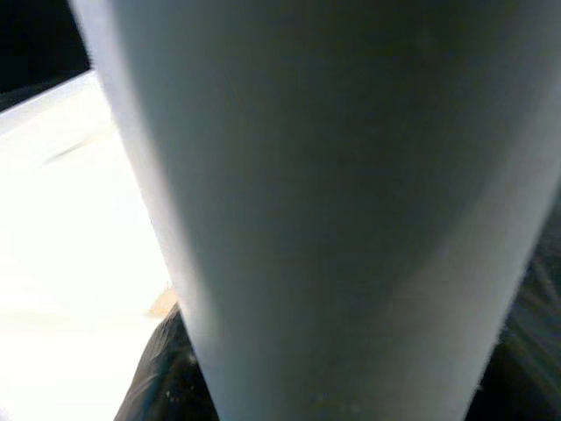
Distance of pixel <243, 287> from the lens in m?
0.051m.
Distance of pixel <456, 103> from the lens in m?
0.035m.
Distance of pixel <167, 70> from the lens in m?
0.034m.
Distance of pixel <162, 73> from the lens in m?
0.034m.
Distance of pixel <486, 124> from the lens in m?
0.038m.
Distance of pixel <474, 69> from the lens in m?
0.032m.
